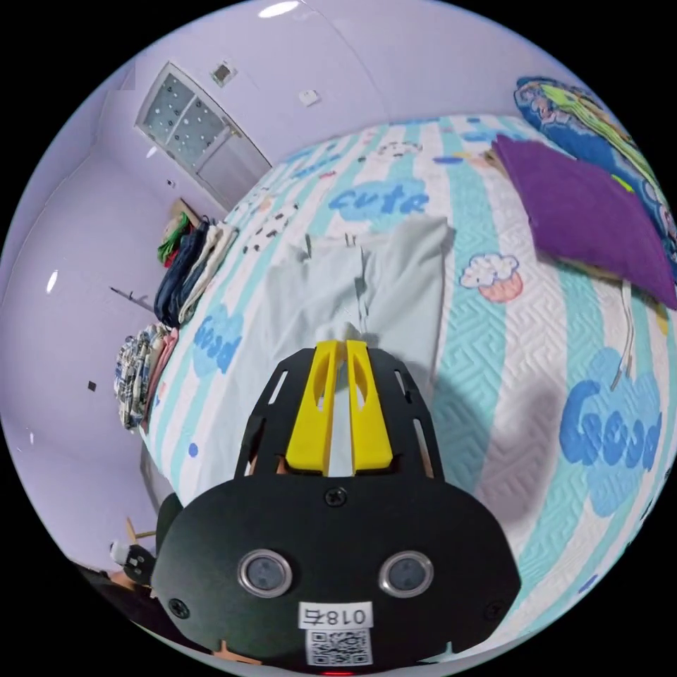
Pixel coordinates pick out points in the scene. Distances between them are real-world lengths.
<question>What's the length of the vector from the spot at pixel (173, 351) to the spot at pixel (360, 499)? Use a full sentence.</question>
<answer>The distance separating the spot at pixel (173, 351) and the spot at pixel (360, 499) is roughly 27.1 in.</answer>
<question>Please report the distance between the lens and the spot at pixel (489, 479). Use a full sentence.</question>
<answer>The camera's distance to the spot at pixel (489, 479) comes out to 4.7 in.</answer>
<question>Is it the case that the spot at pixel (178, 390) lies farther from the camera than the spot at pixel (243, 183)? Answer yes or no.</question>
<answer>No.</answer>
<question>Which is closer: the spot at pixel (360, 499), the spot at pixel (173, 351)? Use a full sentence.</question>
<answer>Looking at the spot at pixel (360, 499) and the spot at pixel (173, 351), what sits nearer the lens is the spot at pixel (360, 499).</answer>
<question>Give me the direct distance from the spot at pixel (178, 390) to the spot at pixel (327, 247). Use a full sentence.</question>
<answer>As the crow flies, the spot at pixel (178, 390) to the spot at pixel (327, 247) is 19.0 in.</answer>
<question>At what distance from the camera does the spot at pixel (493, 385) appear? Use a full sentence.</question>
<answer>Looking through the camera, the spot at pixel (493, 385) is about 5.8 in away.</answer>
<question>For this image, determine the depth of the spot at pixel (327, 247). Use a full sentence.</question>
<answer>Seen from the camera, the spot at pixel (327, 247) lies at a depth of 12.8 in.</answer>
